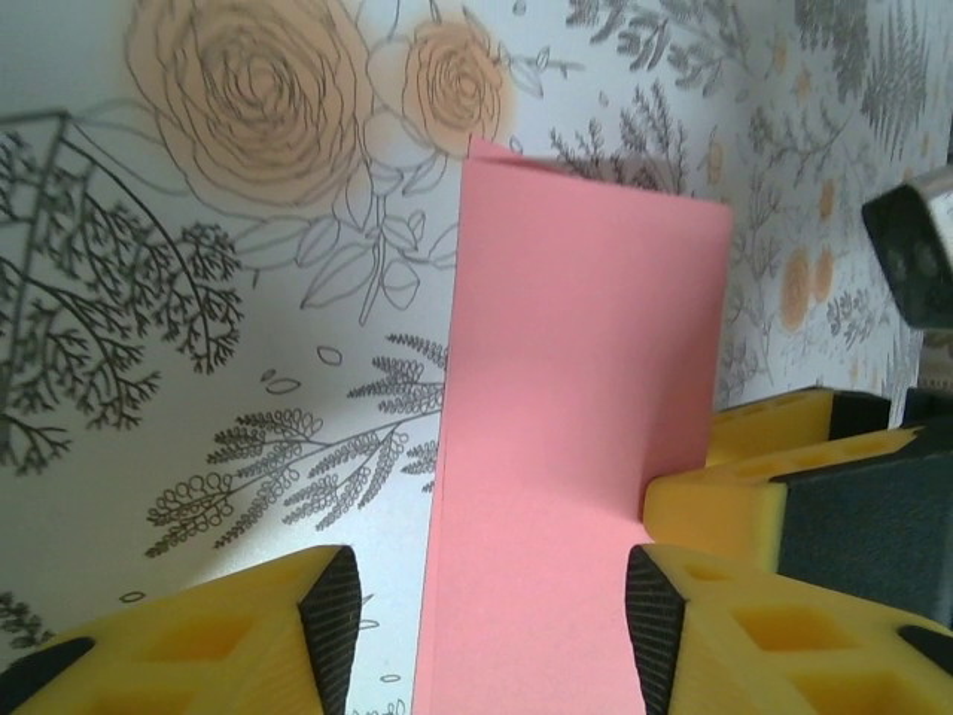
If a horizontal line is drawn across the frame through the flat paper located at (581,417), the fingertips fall below it.
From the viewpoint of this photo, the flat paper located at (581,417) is 15.1cm away.
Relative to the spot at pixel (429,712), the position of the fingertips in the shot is higher.
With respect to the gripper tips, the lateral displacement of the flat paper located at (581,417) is 2.4cm to the right.
